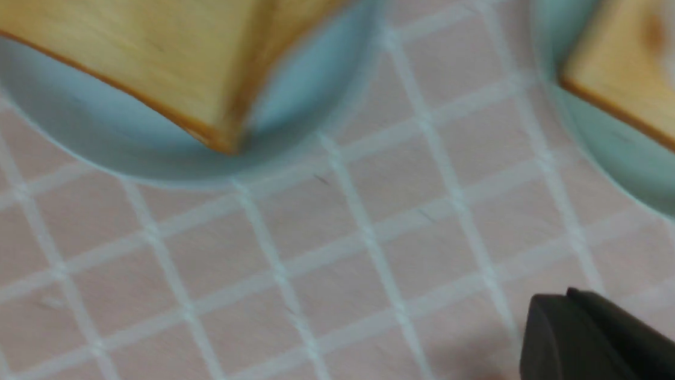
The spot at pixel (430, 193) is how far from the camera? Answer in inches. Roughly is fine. Roughly 10 in.
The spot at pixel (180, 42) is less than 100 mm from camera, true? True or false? False.
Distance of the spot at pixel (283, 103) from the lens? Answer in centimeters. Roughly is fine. Roughly 25 cm.
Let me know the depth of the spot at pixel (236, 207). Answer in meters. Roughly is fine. Roughly 0.26 m.
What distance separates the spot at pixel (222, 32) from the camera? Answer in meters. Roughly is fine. Roughly 0.22 m.
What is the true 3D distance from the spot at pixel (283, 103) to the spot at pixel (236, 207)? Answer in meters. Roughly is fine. Roughly 0.06 m.
